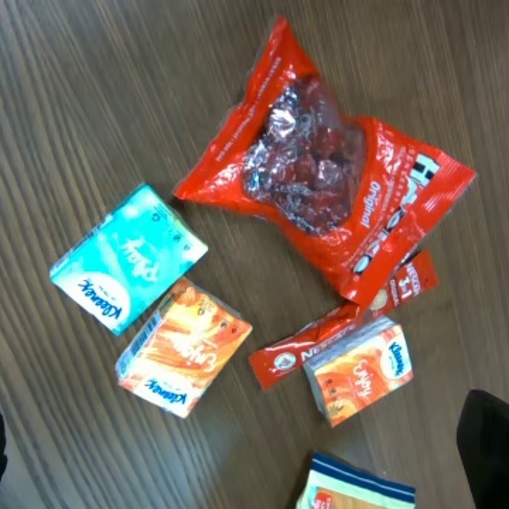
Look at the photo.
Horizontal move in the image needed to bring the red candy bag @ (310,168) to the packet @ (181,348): left.
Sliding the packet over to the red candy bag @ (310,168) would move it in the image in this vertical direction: up.
